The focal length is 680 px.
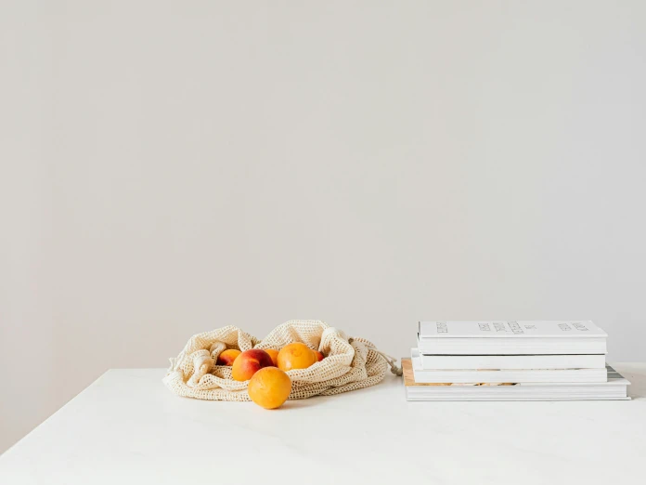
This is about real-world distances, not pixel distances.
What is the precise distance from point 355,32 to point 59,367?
1.95 metres

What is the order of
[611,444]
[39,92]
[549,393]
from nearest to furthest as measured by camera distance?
[611,444] < [549,393] < [39,92]

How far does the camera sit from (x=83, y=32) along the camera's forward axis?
2.90 meters

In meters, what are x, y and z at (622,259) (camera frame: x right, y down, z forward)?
(1.30, 0.07, 2.95)

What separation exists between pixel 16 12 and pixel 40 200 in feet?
2.66

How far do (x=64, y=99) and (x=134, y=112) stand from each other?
0.31 meters

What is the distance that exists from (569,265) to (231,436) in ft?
7.35

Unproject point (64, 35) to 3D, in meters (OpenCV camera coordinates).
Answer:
(-1.12, -0.89, 2.90)

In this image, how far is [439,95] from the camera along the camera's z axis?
293cm

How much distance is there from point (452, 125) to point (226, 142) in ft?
3.23

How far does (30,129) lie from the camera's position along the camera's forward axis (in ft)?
9.57

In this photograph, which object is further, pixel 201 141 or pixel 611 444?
pixel 201 141

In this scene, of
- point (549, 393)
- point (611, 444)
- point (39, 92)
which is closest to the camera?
point (611, 444)

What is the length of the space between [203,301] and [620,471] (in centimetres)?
223

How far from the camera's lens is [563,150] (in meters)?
2.94

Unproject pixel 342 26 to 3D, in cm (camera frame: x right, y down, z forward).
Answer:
(9, -93, 292)

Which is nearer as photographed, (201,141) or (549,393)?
(549,393)

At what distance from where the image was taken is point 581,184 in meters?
2.94

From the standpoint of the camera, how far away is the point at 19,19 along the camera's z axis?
2.89 meters

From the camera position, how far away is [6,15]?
289cm

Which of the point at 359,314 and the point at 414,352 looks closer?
the point at 414,352

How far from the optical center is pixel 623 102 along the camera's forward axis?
116 inches

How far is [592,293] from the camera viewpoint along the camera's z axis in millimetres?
2948
